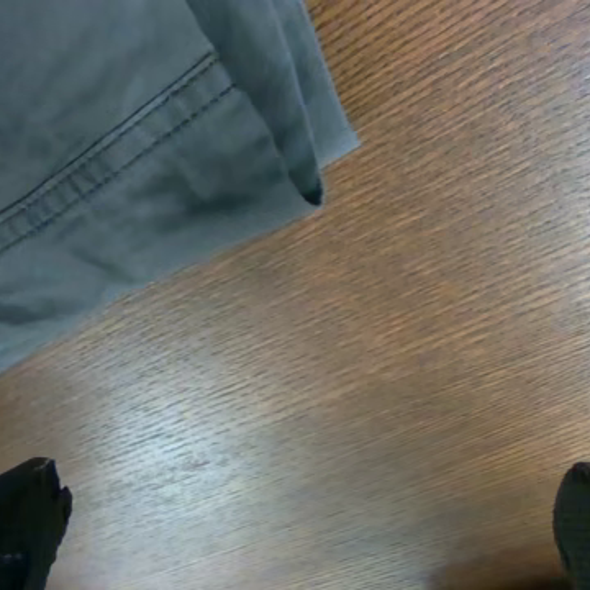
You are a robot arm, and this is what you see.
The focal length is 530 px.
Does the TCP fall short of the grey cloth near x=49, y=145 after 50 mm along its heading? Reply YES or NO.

YES

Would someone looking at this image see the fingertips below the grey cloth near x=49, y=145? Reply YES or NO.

YES

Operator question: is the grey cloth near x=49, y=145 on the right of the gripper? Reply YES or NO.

NO

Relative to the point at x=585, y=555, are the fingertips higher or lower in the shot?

higher

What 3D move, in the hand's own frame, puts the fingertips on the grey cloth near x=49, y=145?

left by 72 mm / up by 48 mm / forward by 78 mm

